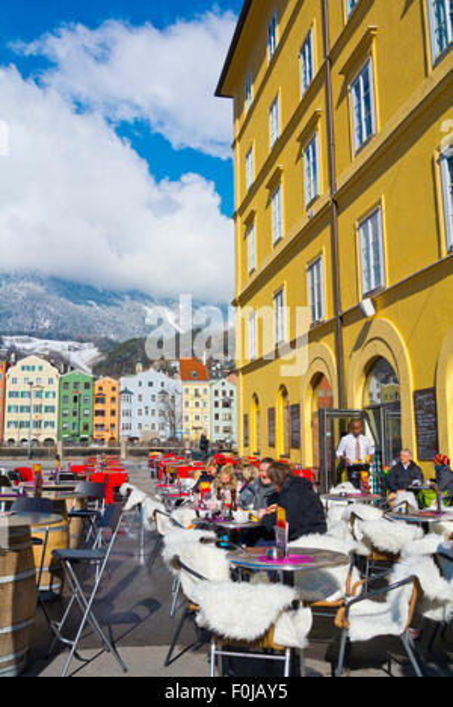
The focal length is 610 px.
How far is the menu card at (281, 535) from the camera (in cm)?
435.9
